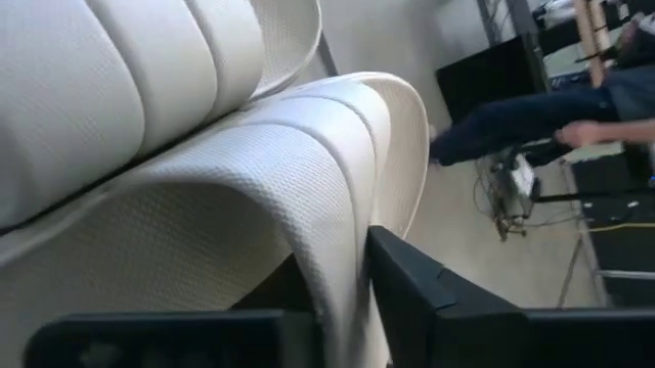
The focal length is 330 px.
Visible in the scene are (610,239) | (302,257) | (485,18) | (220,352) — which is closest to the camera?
(220,352)

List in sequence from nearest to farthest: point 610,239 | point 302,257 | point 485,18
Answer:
point 302,257 < point 485,18 < point 610,239

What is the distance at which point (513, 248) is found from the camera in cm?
278.6

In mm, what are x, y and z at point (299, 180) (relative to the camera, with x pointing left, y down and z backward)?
(7, -1, -81)

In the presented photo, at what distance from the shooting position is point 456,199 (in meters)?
2.301

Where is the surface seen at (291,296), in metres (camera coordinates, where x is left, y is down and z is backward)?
(0.007, 0.021, -0.062)

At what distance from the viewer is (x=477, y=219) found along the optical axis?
245.9cm

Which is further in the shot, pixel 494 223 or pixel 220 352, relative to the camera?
pixel 494 223

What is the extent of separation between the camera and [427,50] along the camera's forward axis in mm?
2293

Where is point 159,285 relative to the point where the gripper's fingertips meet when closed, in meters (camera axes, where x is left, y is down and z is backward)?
(0.072, 0.018, -0.011)

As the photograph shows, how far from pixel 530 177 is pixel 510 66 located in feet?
4.404

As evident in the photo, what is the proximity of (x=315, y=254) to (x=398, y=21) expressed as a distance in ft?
7.692

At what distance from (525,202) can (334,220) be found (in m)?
3.273

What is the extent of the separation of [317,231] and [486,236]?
9.030 ft

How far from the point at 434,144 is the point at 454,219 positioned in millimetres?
540

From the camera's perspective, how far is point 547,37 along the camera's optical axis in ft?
7.735

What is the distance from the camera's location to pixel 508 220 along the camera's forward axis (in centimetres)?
275.8

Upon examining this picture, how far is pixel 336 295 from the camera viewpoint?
7.7cm

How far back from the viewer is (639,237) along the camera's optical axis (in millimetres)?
3432

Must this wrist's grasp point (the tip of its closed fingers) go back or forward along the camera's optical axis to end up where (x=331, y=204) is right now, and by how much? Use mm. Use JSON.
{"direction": "back", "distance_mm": 24}

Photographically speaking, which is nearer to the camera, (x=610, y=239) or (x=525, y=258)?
(x=525, y=258)

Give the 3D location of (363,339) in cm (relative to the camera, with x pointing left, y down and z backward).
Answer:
(-1.0, 4.4, -9.4)

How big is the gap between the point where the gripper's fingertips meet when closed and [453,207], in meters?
2.325

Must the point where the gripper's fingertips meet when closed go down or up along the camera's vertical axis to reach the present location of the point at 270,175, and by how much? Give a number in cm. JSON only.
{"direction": "up", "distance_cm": 2.1}

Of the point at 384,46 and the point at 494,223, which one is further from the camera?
the point at 494,223

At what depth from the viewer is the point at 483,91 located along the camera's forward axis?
214.7 centimetres

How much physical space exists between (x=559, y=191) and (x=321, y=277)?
370.9 centimetres
